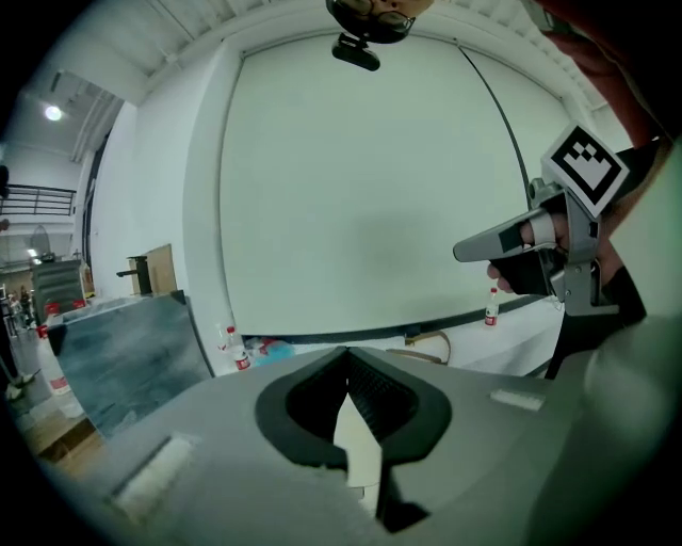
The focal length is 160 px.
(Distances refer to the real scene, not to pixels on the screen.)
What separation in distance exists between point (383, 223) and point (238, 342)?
811mm

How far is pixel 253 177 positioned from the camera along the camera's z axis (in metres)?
0.631

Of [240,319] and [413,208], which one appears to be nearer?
[413,208]

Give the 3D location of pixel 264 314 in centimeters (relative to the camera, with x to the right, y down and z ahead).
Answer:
(-37.2, 21.5, 70.7)

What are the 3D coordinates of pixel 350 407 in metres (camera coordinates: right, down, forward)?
(0.022, 0.418, 0.394)

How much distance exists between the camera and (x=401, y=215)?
2.059ft

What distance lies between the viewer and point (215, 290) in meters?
0.625

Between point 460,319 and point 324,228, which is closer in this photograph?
point 324,228

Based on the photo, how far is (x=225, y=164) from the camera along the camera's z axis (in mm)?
625

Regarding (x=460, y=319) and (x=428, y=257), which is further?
(x=460, y=319)

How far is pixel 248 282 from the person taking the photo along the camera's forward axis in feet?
2.260

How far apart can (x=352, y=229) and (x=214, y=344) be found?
79.4cm

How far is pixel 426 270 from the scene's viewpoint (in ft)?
2.159

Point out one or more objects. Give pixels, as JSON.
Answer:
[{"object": "cream bin", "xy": [358, 437]}]

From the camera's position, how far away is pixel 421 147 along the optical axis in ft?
1.892

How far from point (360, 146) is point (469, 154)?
1.777 ft

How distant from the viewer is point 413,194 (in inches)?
24.01

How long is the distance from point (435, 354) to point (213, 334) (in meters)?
0.981
